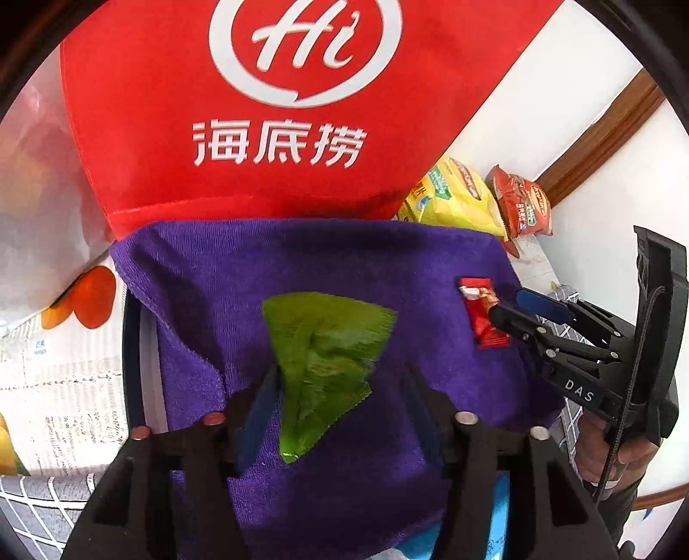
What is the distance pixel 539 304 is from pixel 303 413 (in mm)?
212

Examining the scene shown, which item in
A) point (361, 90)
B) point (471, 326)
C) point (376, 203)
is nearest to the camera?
point (361, 90)

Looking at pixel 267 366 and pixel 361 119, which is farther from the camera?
pixel 267 366

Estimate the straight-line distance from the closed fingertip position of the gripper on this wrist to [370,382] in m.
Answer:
0.049

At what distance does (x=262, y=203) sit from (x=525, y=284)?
34.2cm

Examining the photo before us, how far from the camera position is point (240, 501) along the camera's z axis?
0.110 m

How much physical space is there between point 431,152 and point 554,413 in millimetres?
255

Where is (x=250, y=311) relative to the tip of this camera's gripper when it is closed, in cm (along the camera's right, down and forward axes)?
(-5.6, -2.7, 3.2)

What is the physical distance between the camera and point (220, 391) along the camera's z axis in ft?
0.431

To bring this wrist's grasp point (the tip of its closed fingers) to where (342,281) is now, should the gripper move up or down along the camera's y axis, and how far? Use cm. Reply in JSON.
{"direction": "up", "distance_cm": 4.8}

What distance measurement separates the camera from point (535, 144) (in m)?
0.313

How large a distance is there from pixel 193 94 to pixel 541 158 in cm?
57.3

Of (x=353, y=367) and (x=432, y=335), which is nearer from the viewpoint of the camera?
(x=353, y=367)

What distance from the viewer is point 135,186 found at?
10.5cm

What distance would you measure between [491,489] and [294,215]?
0.178 meters

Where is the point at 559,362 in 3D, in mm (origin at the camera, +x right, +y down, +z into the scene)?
(123, 35, 107)

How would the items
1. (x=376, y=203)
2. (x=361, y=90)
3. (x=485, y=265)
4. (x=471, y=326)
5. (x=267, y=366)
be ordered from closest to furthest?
(x=361, y=90) < (x=267, y=366) < (x=376, y=203) < (x=471, y=326) < (x=485, y=265)

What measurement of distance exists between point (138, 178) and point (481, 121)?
1.247 feet

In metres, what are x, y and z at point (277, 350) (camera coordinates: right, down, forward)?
(-0.027, 0.023, 0.114)

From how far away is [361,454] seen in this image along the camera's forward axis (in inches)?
5.73

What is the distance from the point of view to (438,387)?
0.184m

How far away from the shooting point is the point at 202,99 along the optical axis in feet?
0.266

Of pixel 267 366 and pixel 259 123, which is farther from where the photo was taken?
pixel 267 366

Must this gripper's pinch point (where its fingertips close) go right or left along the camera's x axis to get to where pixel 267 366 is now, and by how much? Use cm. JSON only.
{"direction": "left", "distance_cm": 4.3}

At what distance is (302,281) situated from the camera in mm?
183

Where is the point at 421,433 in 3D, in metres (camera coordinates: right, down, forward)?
(0.030, 0.050, 0.086)

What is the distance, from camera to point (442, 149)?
0.490 ft
